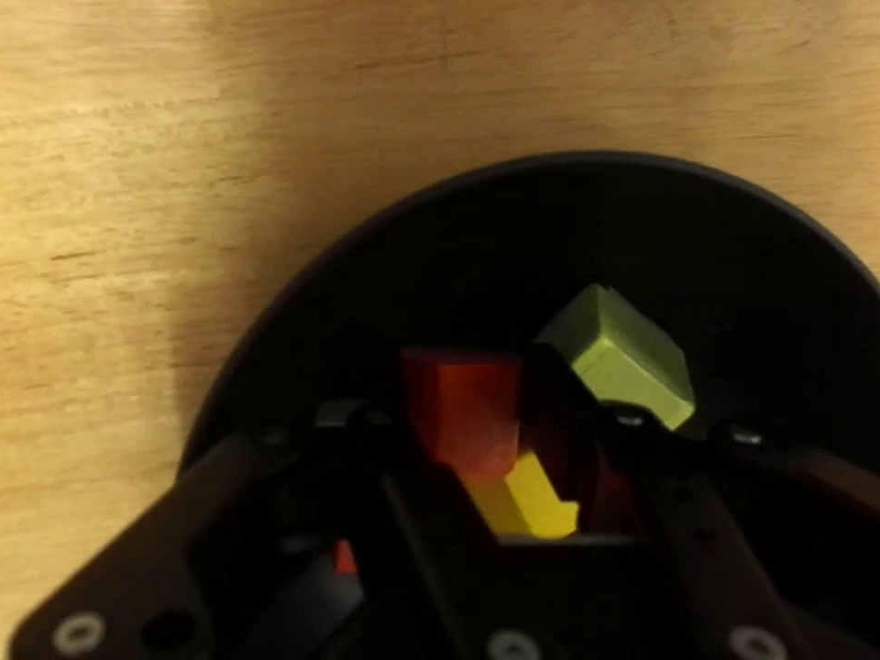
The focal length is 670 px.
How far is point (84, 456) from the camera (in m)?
0.191
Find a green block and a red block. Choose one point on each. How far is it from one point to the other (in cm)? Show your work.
Green block: at (627, 358), depth: about 15.9 cm
Red block: at (460, 383), depth: about 15.9 cm
Gap across the image: about 4.0 cm
Depth gap = 15.9 - 15.9 = 0.0 cm
Straight-line distance = sqrt(gap across the image^2 + depth gap^2) = sqrt(4.0^2 + 0.0^2) = 4.0 cm
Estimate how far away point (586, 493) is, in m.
0.130
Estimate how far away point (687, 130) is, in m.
0.197
